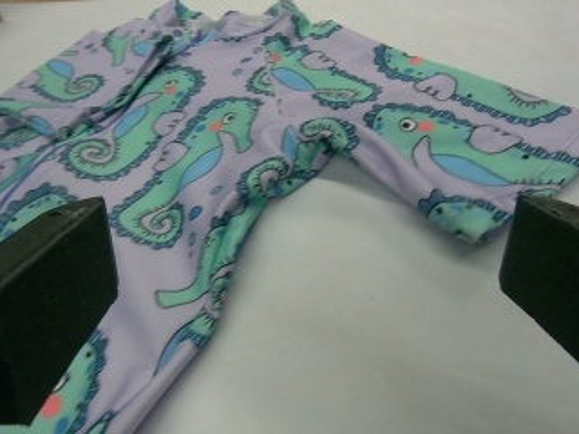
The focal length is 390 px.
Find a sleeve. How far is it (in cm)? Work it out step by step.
Position in the image: (467, 143)
Opposite edges: (280, 91), (561, 186)
Apparent size = √((561 - 280)² + (186 - 91)²) = 297 px
Physical size ≈ 16.3 cm
Distance from the camera = focal length · physical size / apparent size = 390 · 16.3 / 297 = 21.4 cm
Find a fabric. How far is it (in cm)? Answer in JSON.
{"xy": [185, 116], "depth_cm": 25.6}
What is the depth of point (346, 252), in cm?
17.2
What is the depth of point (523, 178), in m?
0.18
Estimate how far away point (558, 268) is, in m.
0.07
